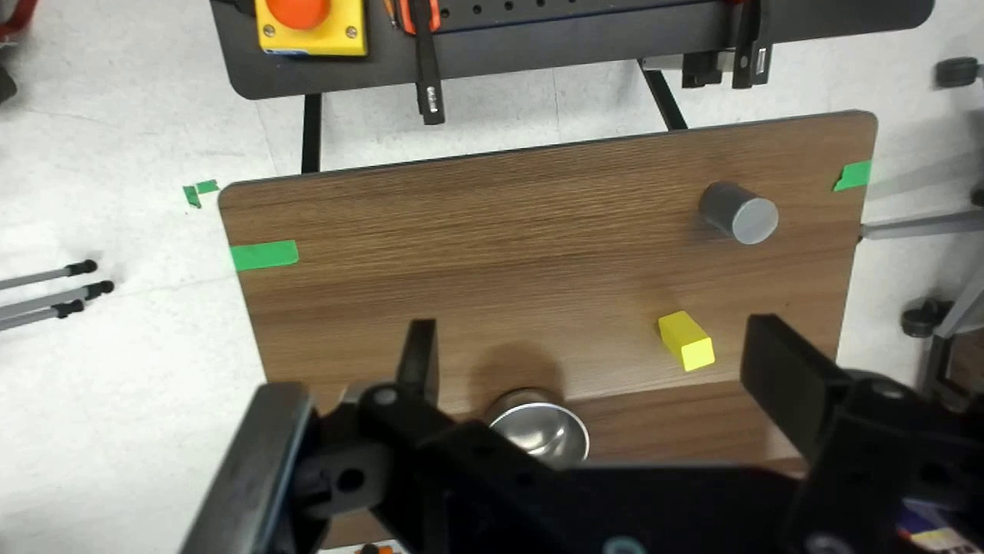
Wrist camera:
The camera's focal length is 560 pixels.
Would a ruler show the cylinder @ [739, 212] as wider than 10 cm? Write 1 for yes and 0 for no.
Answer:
0
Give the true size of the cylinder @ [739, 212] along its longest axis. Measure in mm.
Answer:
Maybe 74 mm.
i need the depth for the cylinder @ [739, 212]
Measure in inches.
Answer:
Somewhere near 20.4 in.
